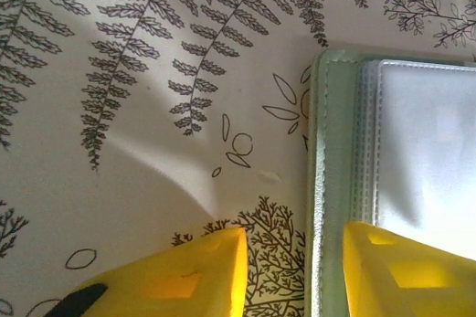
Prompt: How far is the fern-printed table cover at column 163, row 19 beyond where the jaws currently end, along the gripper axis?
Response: I'd say 1.9 centimeters.

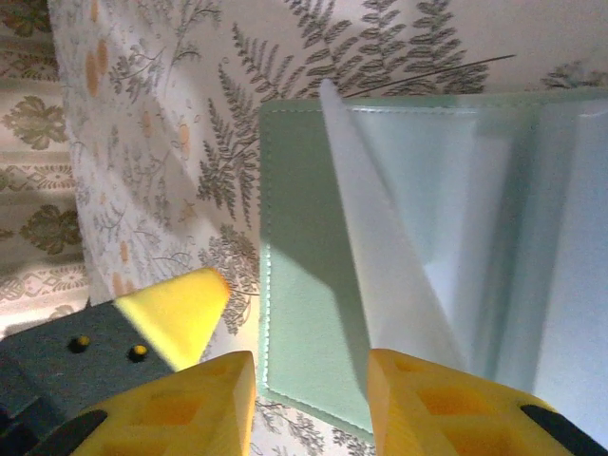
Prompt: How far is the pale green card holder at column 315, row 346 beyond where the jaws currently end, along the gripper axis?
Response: I'd say 2.4 centimeters.

